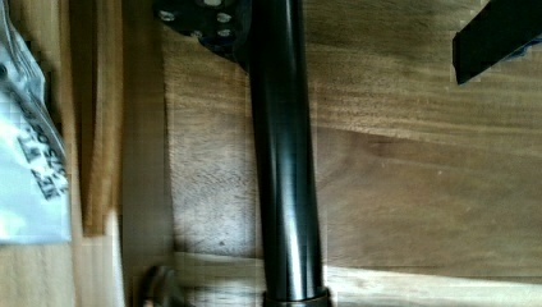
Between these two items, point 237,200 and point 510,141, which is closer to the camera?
point 237,200

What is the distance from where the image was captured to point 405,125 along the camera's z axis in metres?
0.218

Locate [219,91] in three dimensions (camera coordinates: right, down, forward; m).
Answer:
(-0.030, -0.030, 0.206)

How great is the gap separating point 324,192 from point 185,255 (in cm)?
7.8

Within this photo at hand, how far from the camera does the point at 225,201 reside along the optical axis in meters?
0.203

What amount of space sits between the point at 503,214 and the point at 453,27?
10.9 cm

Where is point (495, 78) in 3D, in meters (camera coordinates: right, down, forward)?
(0.125, -0.041, 0.227)

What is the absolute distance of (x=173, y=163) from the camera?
0.659 feet

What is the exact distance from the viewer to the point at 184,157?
0.202 m

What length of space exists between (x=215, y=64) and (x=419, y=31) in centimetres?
11.5

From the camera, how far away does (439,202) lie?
8.60 inches

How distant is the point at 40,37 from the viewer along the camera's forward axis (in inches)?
7.38

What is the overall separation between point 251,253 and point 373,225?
2.65 inches

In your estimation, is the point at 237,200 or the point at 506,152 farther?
the point at 506,152

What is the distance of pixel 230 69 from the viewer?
208 millimetres

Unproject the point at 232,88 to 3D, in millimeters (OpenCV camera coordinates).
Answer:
(-24, -32, 207)

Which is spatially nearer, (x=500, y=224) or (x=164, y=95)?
(x=164, y=95)

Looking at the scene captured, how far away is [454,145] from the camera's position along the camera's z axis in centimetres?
22.2

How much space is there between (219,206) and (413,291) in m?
0.115

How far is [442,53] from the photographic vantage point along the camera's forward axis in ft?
0.731

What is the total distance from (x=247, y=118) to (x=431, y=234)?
0.119 meters
